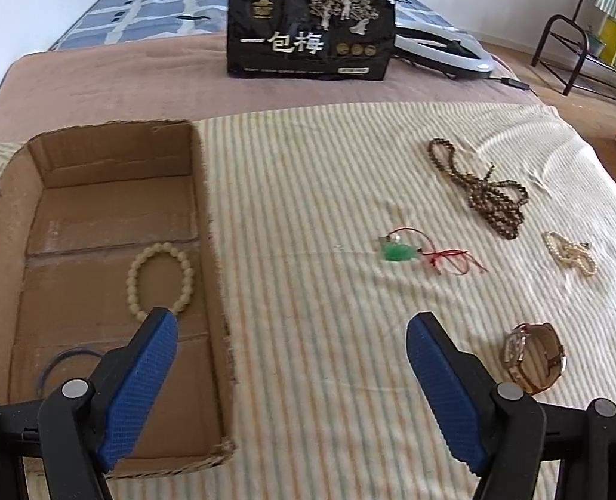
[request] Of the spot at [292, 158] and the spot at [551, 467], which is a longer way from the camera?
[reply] The spot at [292, 158].
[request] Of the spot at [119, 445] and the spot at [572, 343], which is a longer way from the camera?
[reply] The spot at [572, 343].
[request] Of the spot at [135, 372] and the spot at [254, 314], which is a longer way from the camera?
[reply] The spot at [254, 314].
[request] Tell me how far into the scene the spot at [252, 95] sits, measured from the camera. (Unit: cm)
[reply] About 42.8 cm.
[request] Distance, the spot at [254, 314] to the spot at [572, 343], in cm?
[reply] About 28.6 cm.
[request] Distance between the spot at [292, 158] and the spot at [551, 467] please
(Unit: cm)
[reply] About 37.3 cm.
